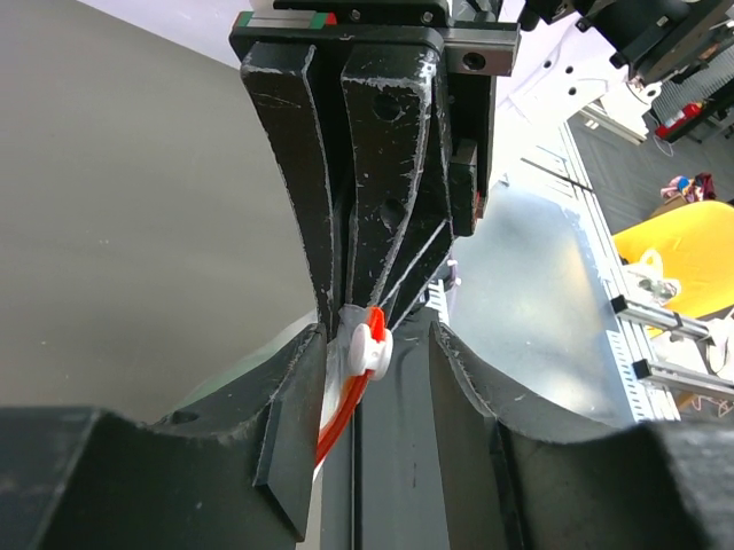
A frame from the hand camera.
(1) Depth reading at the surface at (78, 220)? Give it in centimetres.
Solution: 42.9
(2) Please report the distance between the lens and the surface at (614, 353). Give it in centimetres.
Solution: 74.5
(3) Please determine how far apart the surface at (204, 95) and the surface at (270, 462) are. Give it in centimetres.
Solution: 62.1
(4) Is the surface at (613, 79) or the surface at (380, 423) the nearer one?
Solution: surface at (613, 79)
